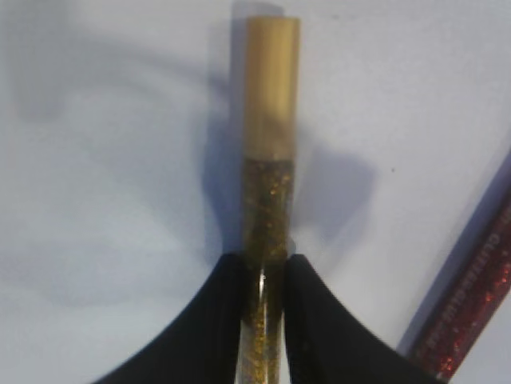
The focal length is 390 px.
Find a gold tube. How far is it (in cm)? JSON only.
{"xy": [271, 120], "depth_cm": 9.9}
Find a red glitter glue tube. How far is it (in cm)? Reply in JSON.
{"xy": [470, 304], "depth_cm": 12.6}
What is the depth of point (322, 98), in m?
0.10
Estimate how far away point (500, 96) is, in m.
0.11
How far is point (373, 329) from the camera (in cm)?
13.9
